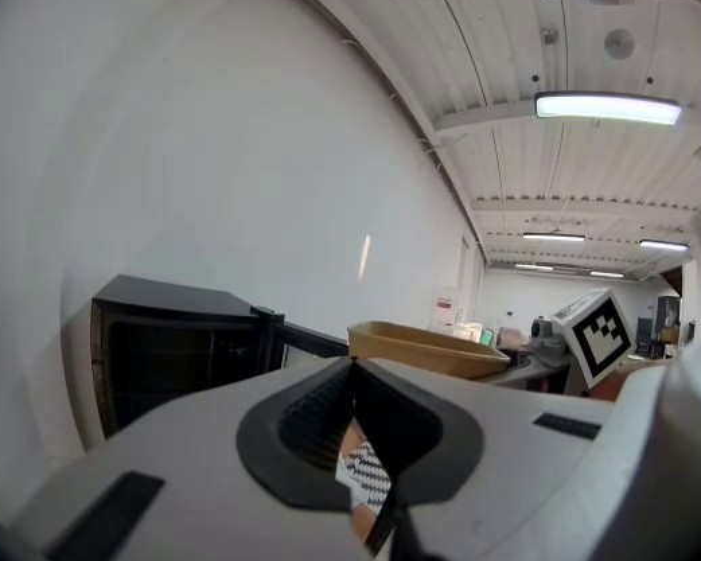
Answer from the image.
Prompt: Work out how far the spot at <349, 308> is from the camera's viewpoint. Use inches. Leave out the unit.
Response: 49.3

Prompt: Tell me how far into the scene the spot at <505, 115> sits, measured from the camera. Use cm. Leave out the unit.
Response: 112.3

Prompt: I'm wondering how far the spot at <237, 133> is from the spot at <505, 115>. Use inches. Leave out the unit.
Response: 78.5

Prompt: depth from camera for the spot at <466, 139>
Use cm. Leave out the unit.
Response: 172.5

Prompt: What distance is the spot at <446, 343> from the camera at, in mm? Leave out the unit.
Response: 265

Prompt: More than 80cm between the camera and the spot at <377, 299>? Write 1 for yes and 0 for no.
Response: 1

